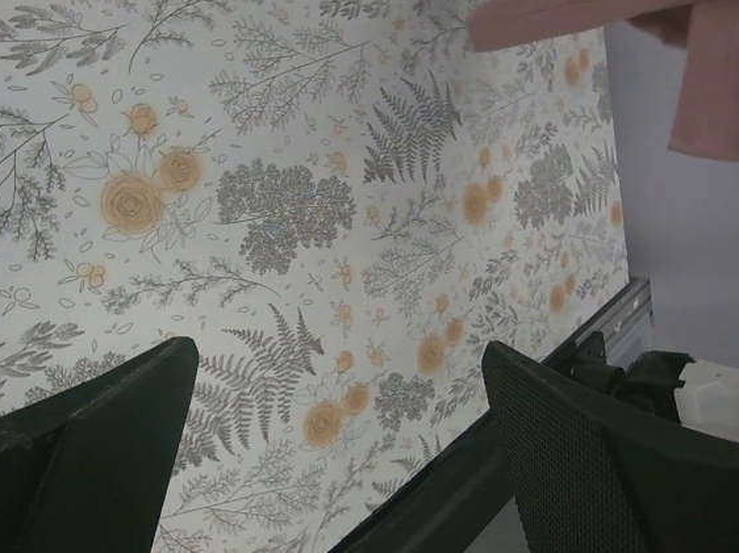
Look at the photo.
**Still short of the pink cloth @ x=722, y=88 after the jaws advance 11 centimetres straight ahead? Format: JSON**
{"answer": true}

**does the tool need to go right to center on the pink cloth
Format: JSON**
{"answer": true}

